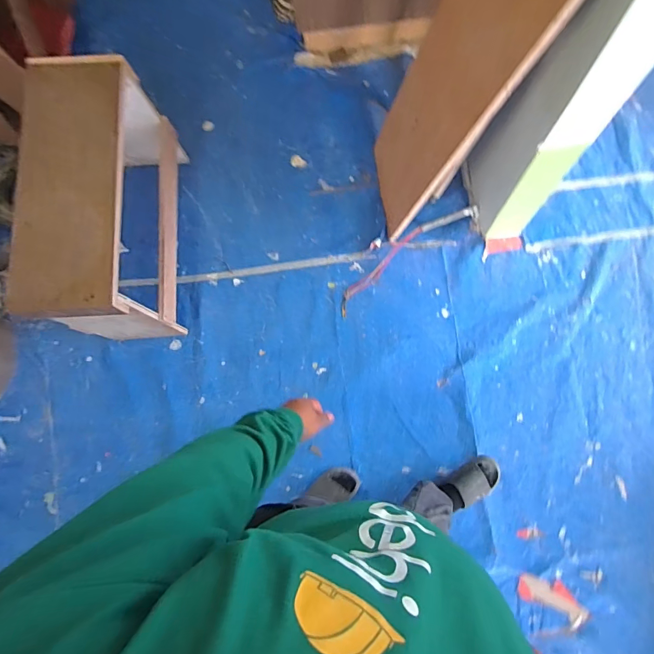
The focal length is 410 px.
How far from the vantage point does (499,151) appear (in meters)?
1.25

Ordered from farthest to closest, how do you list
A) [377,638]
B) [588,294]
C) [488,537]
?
[588,294]
[488,537]
[377,638]

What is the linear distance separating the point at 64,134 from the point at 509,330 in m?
1.41

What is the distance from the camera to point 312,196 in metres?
1.60

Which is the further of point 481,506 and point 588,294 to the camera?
point 588,294

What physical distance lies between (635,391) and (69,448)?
1.89 m

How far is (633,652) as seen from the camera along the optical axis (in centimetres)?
111.1

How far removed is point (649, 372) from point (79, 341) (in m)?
1.97

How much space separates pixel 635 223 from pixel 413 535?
1.63m

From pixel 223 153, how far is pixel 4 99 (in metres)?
0.68

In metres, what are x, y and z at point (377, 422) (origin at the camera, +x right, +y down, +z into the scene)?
(0.176, 0.329, 1.380)

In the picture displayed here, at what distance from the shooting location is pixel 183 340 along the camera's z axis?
1497mm

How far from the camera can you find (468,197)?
58.81 inches

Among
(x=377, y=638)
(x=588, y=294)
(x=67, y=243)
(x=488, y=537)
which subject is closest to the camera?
(x=377, y=638)

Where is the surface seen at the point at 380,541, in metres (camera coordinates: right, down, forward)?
(0.046, 0.181, 0.334)

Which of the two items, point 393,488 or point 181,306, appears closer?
point 393,488

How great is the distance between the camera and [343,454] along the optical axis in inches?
54.10

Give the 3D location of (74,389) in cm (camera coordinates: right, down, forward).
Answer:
(-84.9, 21.9, 150.2)

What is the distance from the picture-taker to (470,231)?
1.48m

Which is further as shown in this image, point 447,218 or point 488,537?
point 447,218

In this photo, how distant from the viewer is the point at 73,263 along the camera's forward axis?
3.617ft

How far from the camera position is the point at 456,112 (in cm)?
104.4

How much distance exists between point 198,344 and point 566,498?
1334 mm
